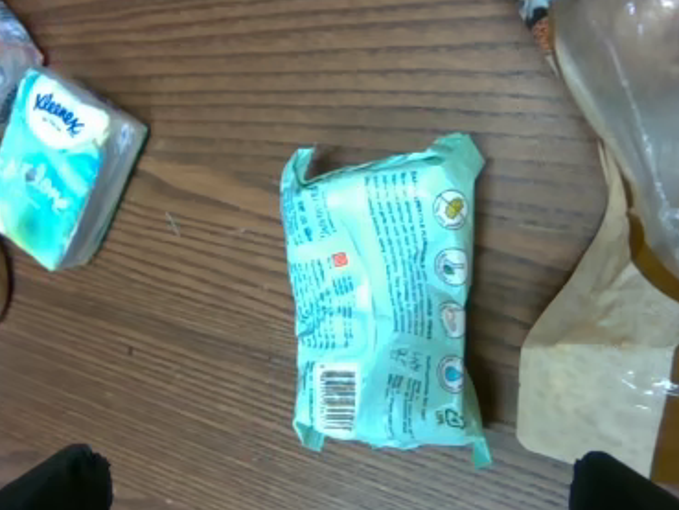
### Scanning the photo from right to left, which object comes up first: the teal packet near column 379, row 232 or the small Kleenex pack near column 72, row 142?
The teal packet

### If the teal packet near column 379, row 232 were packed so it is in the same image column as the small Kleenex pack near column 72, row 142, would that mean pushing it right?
No

